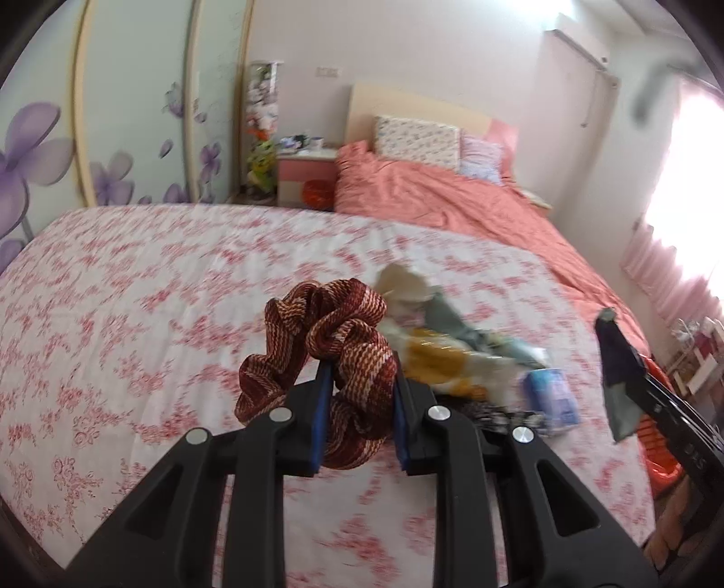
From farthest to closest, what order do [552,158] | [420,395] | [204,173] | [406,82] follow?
[552,158], [406,82], [204,173], [420,395]

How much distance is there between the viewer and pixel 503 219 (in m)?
1.387

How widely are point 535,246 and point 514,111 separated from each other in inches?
63.52

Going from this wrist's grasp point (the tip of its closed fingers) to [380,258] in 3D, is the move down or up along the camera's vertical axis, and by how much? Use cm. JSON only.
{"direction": "up", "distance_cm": 8.6}

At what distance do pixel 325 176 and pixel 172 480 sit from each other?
77.08 inches

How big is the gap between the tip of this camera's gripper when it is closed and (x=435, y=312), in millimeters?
158

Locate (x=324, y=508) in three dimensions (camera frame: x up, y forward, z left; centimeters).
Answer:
(-14.7, 15.0, 2.5)

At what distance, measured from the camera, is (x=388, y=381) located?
96mm

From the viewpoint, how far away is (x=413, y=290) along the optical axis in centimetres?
26.8

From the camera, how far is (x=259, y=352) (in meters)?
0.240

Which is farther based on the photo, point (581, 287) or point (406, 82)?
point (406, 82)

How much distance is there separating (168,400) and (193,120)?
61.27 inches

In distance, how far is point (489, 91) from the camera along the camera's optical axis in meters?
1.708

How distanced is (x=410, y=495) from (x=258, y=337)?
0.192 meters

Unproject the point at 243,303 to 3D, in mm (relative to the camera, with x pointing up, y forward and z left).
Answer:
(-8, 282, 126)

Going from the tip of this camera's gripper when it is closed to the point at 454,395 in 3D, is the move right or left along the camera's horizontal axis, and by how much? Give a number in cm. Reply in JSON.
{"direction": "right", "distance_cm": 7.9}

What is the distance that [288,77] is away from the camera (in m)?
1.580

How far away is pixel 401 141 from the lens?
1.766 meters

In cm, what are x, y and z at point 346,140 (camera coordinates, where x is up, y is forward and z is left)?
(118.1, 188.6, 11.2)

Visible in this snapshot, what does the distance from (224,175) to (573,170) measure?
134.50 inches

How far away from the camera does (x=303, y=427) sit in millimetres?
73

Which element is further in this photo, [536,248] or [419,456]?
[536,248]

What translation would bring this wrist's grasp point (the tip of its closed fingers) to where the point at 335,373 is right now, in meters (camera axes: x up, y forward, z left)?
(0.004, -0.024, 0.010)

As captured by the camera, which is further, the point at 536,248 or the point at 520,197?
the point at 520,197

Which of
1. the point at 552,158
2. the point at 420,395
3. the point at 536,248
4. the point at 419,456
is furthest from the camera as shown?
the point at 552,158

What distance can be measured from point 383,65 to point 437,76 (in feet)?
1.471

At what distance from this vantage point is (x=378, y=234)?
0.435m
